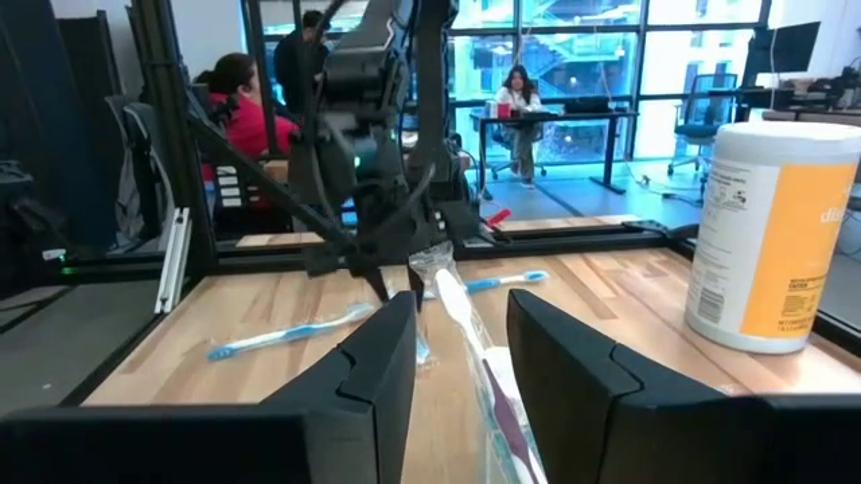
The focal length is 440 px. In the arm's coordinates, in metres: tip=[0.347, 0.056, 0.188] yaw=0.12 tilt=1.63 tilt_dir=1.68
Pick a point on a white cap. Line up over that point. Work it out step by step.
White cap: at (763, 141)
Going straight down, the gripper lands: below the picture
Error right in the picture ≈ 0.279 m
Error up in the picture ≈ 0.282 m
Picture right, in the arm's axes = (cos(yaw), sin(yaw)) = (cos(0.12), sin(0.12)) = (0.993, 0.120)
Picture up, in the arm's axes = (-sin(yaw), cos(yaw)) = (-0.120, 0.993)
Move = error right × picture right + error up × picture up = 0.279 × (0.993, 0.120) + 0.282 × (-0.120, 0.993) = (0.243, 0.314) m
Target = tip + move = (0.347, 0.056) + (0.243, 0.314) = (0.590, 0.370) m
Distance to move = √(0.243² + 0.314²) = 0.397 m
Lined up to begin with (within 0.02 m)? 0.397 ≥ 0.02, so no
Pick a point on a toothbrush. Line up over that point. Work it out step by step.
Toothbrush: at (306, 328)
Going straight down, the gripper lands: below the picture
Error right in the picture ≈ -0.160 m
Error up in the picture ≈ 0.340 m
Picture right, in the arm's axes = (cos(yaw), sin(yaw)) = (cos(0.12), sin(0.12)) = (0.993, 0.120)
Picture up, in the arm's axes = (-sin(yaw), cos(yaw)) = (-0.120, 0.993)
Move = error right × picture right + error up × picture up = -0.160 × (0.993, 0.120) + 0.340 × (-0.120, 0.993) = (-0.200, 0.318) m
Target = tip + move = (0.347, 0.056) + (-0.200, 0.318) = (0.147, 0.374) m
Distance to move = √((-0.200)² + 0.318²) = 0.376 m
Lined up to begin with (within 0.02 m)? 0.376 ≥ 0.02, so no
